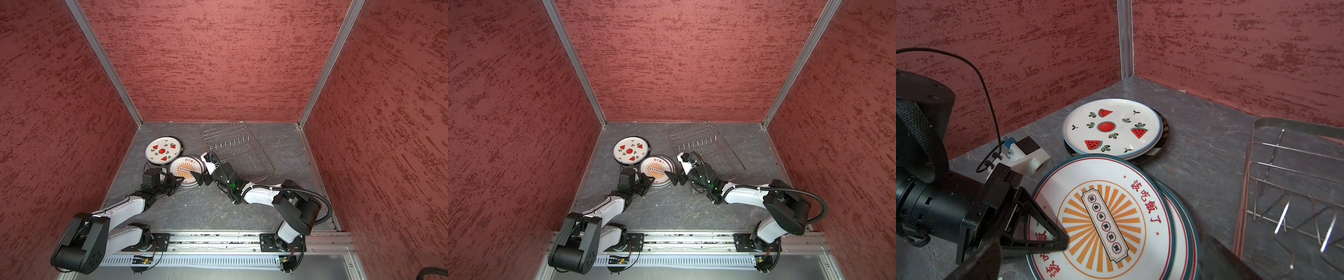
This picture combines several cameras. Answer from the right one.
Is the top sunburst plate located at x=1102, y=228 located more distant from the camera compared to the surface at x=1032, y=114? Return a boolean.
False
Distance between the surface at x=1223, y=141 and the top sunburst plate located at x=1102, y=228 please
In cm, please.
30.5cm
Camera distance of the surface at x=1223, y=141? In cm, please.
43.1cm
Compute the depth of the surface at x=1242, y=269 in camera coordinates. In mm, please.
78mm
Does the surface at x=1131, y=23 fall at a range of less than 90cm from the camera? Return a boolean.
True
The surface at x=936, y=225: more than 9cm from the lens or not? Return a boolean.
True
